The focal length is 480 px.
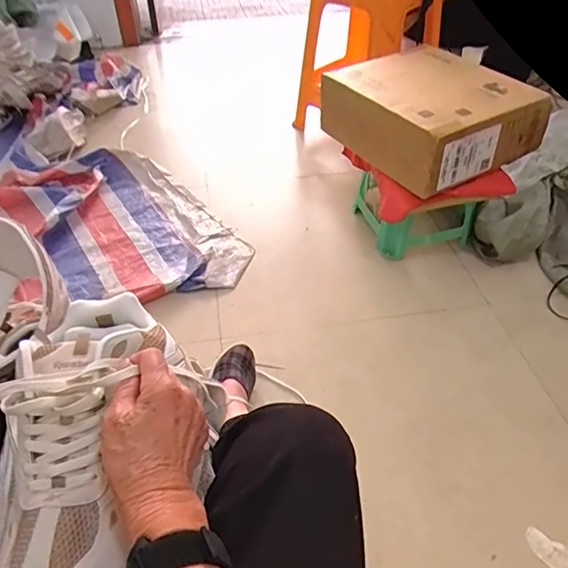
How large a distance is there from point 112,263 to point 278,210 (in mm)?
488

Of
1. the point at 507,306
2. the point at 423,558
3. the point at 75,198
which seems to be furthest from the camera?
the point at 75,198

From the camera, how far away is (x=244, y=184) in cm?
157.2

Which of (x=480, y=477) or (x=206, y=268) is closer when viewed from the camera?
(x=480, y=477)

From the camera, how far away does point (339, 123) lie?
43.94 inches

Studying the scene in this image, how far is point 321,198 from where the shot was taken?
1.473 m

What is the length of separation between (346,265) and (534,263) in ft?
1.524

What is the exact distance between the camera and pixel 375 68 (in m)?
1.131

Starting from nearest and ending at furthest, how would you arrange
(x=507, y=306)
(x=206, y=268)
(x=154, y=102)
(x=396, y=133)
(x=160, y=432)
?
(x=160, y=432), (x=396, y=133), (x=507, y=306), (x=206, y=268), (x=154, y=102)

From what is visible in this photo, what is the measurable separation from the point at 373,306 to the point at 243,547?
0.781 meters

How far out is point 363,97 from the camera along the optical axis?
1003 millimetres

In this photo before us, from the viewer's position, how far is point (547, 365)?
96.5 centimetres

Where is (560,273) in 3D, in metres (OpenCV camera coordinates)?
(0.661, -0.026, 1.158)

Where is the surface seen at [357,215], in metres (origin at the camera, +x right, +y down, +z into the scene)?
(0.209, -0.194, 1.368)

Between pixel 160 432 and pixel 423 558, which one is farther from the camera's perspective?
pixel 423 558

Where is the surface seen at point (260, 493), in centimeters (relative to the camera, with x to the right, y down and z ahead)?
(-1.8, 16.1, 37.3)

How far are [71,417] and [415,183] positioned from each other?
2.687 ft

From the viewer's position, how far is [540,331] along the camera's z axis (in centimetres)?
102.9

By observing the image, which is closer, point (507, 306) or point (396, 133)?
point (396, 133)

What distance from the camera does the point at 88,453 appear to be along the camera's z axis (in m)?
0.376

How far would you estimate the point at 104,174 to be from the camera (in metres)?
1.595

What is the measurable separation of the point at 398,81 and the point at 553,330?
2.082 ft

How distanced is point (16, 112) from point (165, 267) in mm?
1447
